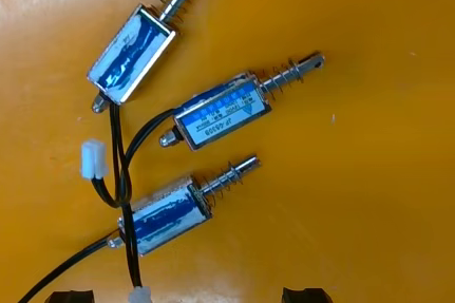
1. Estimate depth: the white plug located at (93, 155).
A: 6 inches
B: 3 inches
A
